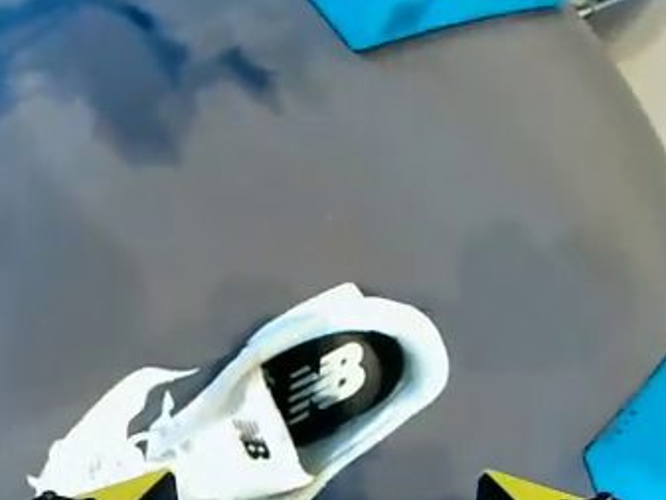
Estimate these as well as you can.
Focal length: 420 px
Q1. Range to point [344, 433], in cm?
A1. 20.9 cm

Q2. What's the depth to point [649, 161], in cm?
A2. 38.1 cm

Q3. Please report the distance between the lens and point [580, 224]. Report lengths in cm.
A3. 34.0 cm

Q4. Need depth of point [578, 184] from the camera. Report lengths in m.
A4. 0.348 m

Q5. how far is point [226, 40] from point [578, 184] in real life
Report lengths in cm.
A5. 33.9 cm

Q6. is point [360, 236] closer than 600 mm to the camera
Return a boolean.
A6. true

